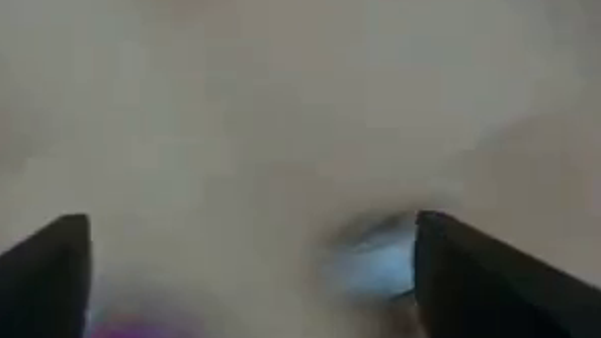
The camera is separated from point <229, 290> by 0.254 m.
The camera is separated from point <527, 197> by 0.260 m.
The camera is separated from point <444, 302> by 0.099 m.
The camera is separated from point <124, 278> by 0.253 m.
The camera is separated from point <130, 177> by 0.255 m.
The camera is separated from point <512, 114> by 0.261 m.
